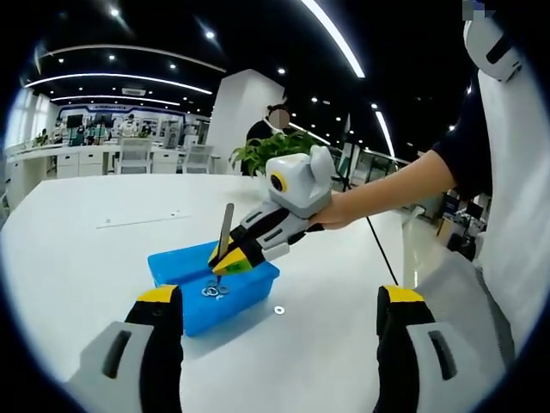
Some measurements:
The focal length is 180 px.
Depth of the surface at column 315, row 241 from the viewer?
(A) 293 millimeters
(B) 520 millimeters
(C) 923 millimeters
(D) 1638 millimeters
Answer:
B
From where this photo was taken, how far away is the surface at column 241, row 212?
(A) 1951 millimeters
(B) 1329 millimeters
(C) 616 millimeters
(D) 905 millimeters
Answer:
C
Depth reading at the surface at column 387, row 318?
(A) 68 millimeters
(B) 124 millimeters
Answer:
A
Could you estimate how far the surface at column 210, row 156 is from the camera?
(A) 4524 millimeters
(B) 2775 millimeters
Answer:
B
Need to know if the surface at column 376, row 169 is further from the camera than the surface at column 270, row 211.
(A) No
(B) Yes
Answer:
B
